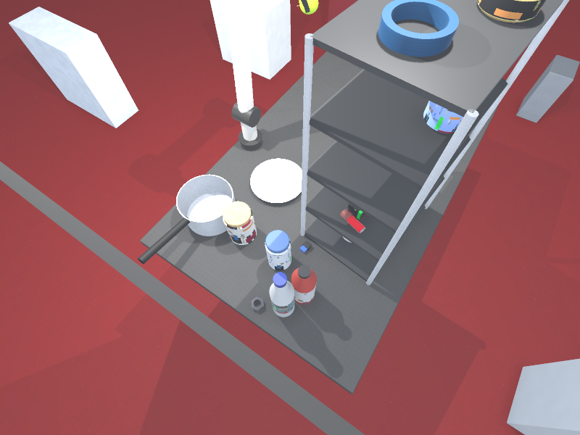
Operator: How far would I have to move to get from the bottle @ [304, 284] to the pot @ [198, 206] in a straight line? Measure in inches. Answer in a sentence.
Robot: Between the bottle @ [304, 284] and the pot @ [198, 206], the distance is 18.8 in.
Operator: If I drew a straight line from the plate @ [277, 180] to the jar @ [278, 249], how long would it be? Measure in inches. Answer in a sentence.
Robot: The distance separating the plate @ [277, 180] and the jar @ [278, 249] is roughly 13.5 in.
Operator: Is the separation between the pot @ [198, 206] and the camera under 70 in? Reply YES or NO.
Robot: YES
Operator: Depth reading at the plate @ [277, 180]? Measure in inches. Answer in a sentence.
Robot: In camera coordinates, the plate @ [277, 180] has a depth of 43.0 in.
Operator: Is it more than 60 in from the camera to the bottle @ [304, 284]? Reply YES or NO.
Robot: NO
Operator: The jar @ [278, 249] — depth? Measure in inches. Answer in a sentence.
Robot: From the lens, the jar @ [278, 249] is about 32.3 in away.
Operator: the spot at [64, 127] vs the spot at [383, 155], which is further away
Answer in a sentence.
Robot: Between the spot at [64, 127] and the spot at [383, 155], the object deeper in the scene is the spot at [64, 127].
Operator: Would you say the spot at [177, 203] is behind the spot at [95, 244], depth-wise, from the camera's view? Reply YES or NO.
Robot: YES
